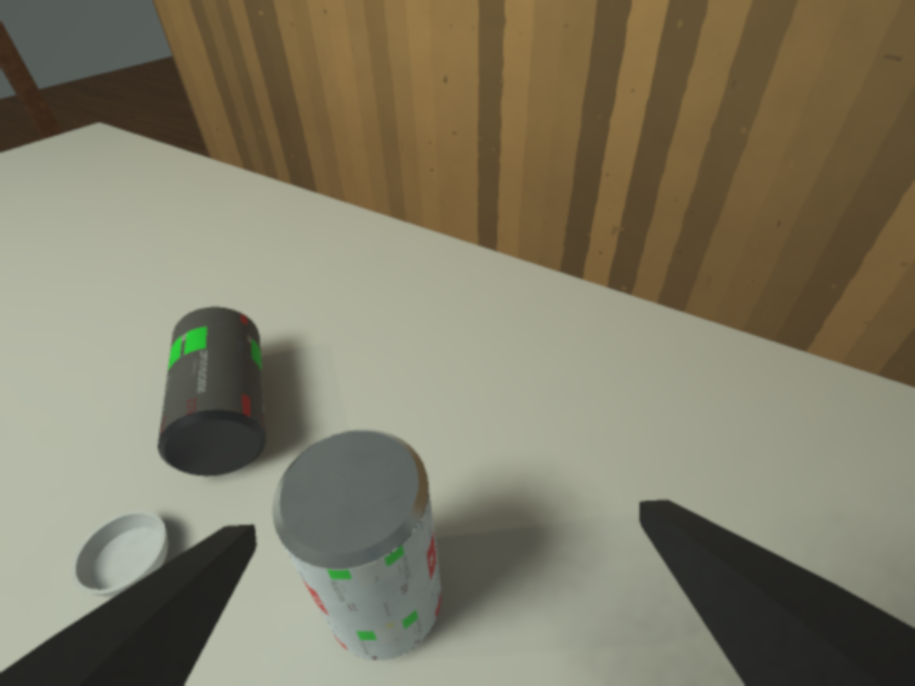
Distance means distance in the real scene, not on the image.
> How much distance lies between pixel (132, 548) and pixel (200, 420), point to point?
9.3 centimeters.
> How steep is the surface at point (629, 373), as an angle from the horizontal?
0°.
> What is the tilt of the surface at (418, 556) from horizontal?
90°.
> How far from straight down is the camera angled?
47°.
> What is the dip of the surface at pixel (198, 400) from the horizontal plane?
1°.
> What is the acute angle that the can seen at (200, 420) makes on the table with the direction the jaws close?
75°.
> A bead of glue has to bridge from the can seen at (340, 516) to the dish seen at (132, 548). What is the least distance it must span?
10.7 centimeters.
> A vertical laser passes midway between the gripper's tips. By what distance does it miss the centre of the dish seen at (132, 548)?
22.3 centimeters.
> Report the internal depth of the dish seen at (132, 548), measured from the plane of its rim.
1.2 centimeters.
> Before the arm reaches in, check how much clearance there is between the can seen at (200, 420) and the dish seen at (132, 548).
2.9 centimeters.
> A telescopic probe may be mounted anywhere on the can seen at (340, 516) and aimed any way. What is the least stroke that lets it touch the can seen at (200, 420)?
9.8 centimeters.
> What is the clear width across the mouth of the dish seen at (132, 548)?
4.7 centimeters.
